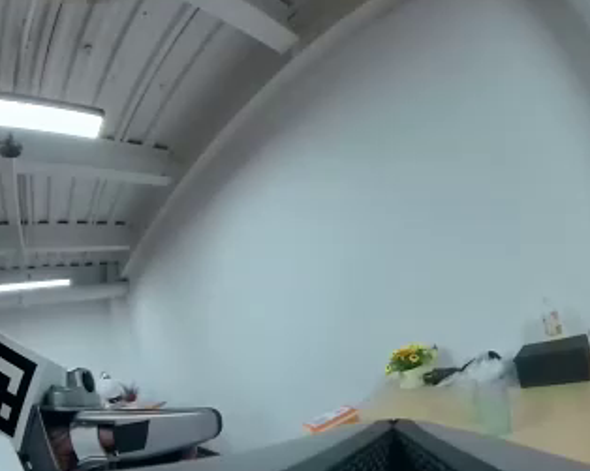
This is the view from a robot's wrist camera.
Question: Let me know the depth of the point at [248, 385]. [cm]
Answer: 195

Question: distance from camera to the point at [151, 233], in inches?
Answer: 134

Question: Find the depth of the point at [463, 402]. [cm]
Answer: 63

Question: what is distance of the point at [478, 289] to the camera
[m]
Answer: 0.93

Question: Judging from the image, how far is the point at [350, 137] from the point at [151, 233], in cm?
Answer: 279

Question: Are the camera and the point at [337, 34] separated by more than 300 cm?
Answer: no

